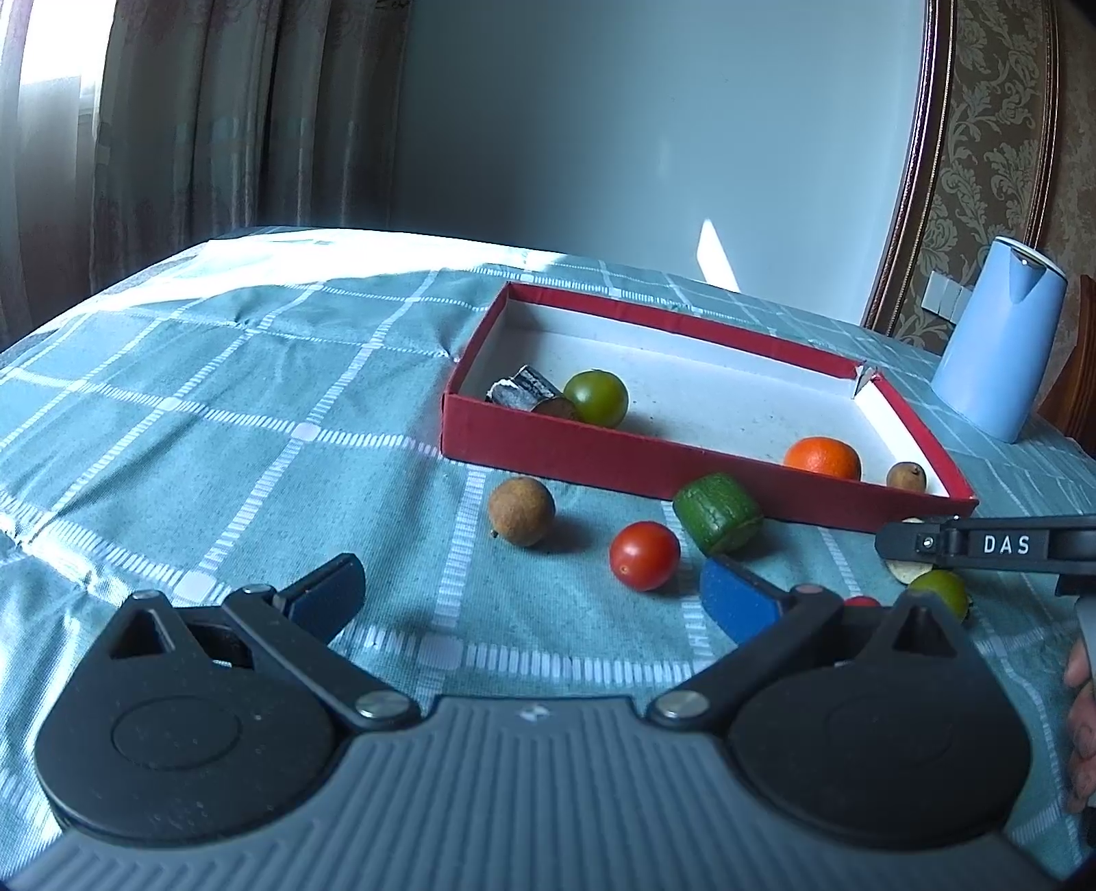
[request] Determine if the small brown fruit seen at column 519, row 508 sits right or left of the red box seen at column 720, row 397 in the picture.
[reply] left
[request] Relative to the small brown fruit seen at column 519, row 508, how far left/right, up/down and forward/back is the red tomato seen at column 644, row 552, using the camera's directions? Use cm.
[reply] 4.5 right / 1.5 down / 0.8 back
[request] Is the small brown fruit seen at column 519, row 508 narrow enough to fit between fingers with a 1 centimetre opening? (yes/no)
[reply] No
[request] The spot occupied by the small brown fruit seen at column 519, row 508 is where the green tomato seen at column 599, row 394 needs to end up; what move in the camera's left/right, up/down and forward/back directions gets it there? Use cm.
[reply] 3.8 left / 4.7 down / 6.8 back
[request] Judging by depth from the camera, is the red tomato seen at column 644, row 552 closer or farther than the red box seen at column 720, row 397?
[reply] closer
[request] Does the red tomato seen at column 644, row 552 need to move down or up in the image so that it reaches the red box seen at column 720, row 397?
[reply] up
